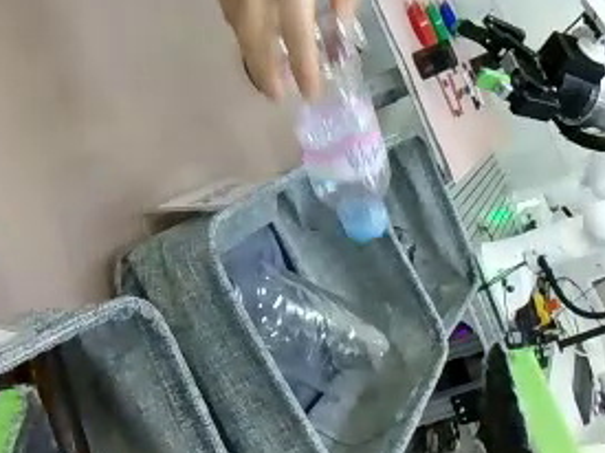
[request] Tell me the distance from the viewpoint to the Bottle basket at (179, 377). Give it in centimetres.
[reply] 42.7 cm
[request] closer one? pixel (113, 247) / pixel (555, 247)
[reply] Pixel (113, 247)
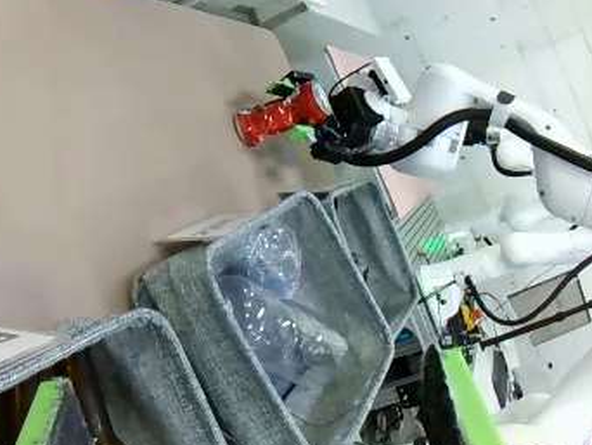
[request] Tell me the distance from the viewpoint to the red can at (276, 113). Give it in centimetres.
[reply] 82.4 cm
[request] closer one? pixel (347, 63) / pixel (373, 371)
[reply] Pixel (373, 371)
